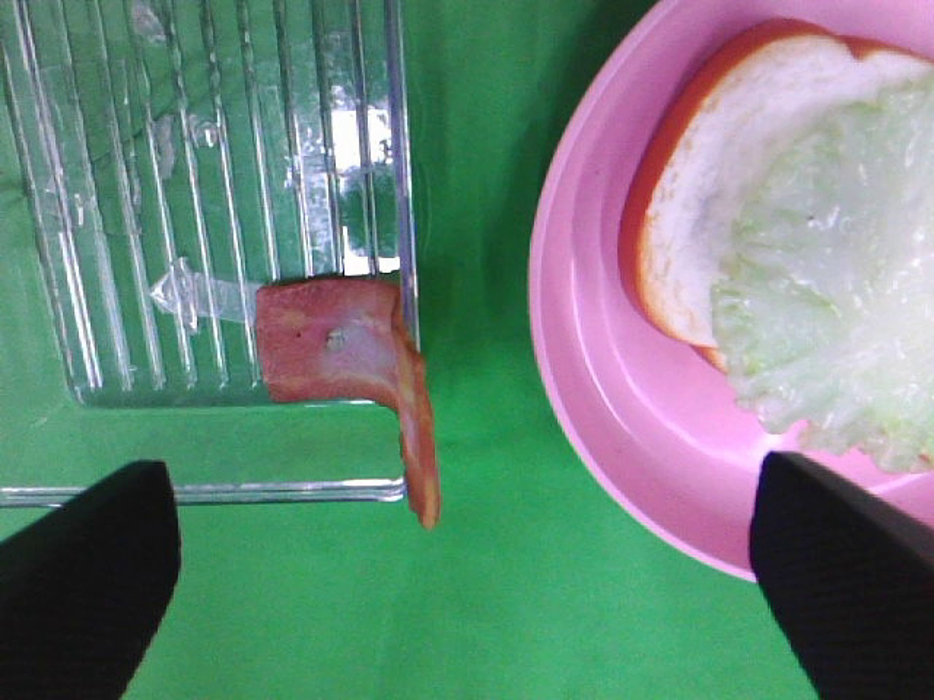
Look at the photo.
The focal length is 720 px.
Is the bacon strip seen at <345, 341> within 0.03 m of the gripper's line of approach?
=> No.
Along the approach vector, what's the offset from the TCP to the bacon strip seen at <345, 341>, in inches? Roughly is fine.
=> 5 in.
